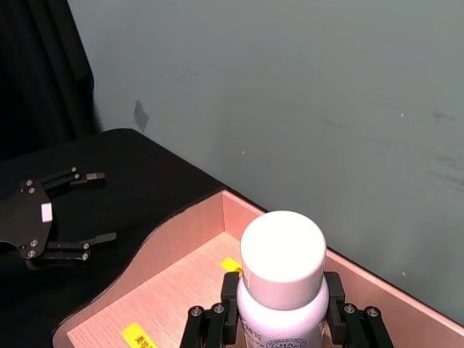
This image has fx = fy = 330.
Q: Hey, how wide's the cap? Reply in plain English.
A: A gripper closing on the cap needs an opening of about 3.1 centimetres.
